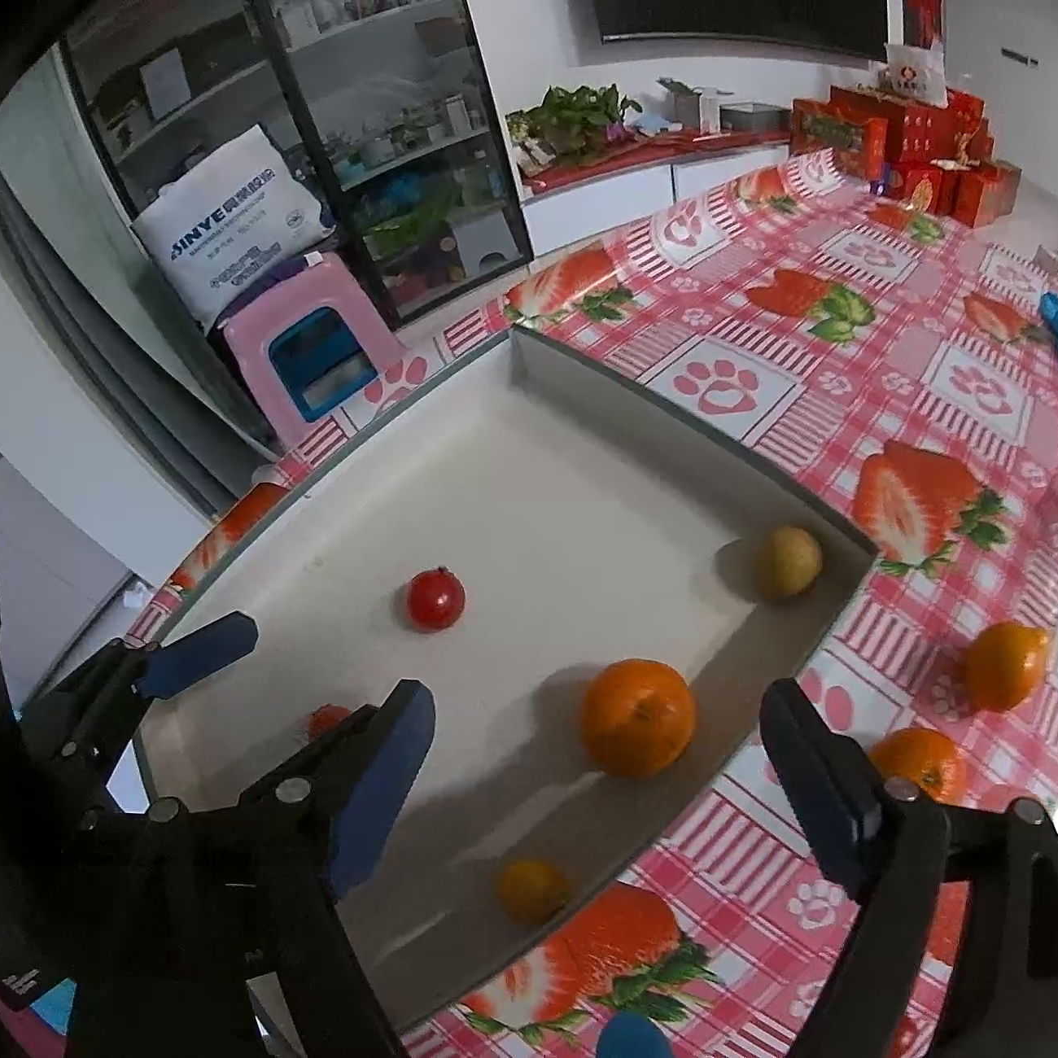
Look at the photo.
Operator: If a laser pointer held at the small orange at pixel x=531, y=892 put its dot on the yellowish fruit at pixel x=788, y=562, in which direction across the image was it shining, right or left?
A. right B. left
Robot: A. right
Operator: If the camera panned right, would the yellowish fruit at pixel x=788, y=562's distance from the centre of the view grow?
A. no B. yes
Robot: A. no
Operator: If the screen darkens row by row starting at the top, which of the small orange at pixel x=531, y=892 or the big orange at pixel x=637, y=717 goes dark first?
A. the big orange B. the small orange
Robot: A. the big orange
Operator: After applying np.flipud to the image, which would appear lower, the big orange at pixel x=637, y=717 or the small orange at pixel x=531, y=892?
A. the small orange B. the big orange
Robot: B. the big orange
